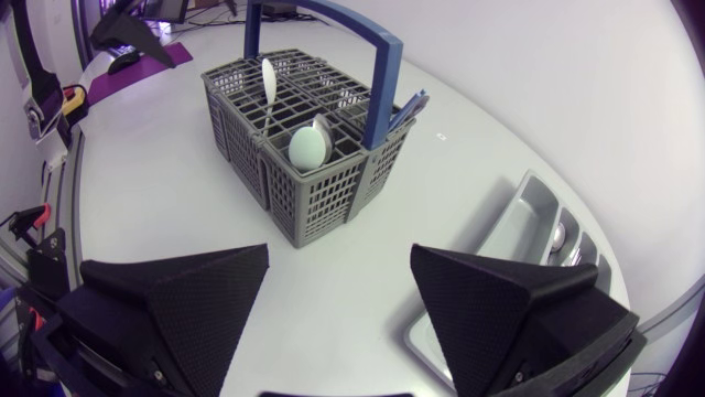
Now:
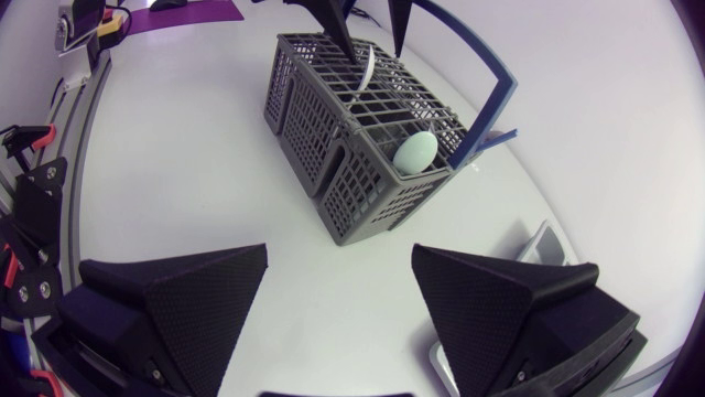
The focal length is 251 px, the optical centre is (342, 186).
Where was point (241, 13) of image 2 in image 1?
[190, 53]
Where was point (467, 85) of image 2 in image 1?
[424, 56]
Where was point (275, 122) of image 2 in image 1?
[224, 151]
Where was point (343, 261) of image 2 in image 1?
[303, 262]
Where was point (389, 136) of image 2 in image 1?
hidden
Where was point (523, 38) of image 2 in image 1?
out of view
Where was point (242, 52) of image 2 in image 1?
[194, 91]
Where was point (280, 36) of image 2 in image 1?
[203, 76]
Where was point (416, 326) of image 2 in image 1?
[391, 312]
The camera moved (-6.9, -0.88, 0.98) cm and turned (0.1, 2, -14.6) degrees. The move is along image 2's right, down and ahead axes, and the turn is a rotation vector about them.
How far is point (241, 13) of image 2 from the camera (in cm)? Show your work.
Same point in image 1: (190, 53)
Lens distortion: too large to triangulate
Depth: about 54.3 cm
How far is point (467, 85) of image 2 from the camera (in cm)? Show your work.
Same point in image 1: (424, 56)
Lens distortion: too large to triangulate
Depth: about 66.2 cm
